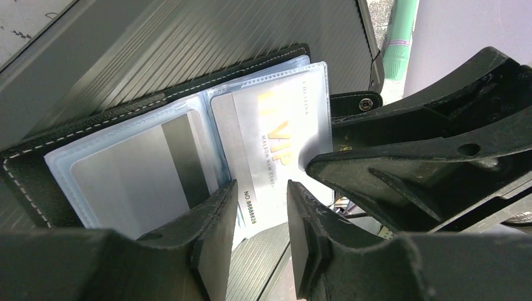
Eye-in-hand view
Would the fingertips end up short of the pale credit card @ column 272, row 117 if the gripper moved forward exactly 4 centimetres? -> No.
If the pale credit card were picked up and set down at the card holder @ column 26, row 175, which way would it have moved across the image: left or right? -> Left.
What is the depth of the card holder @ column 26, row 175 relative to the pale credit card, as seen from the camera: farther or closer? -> Closer.
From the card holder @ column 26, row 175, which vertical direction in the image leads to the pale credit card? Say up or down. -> Up.
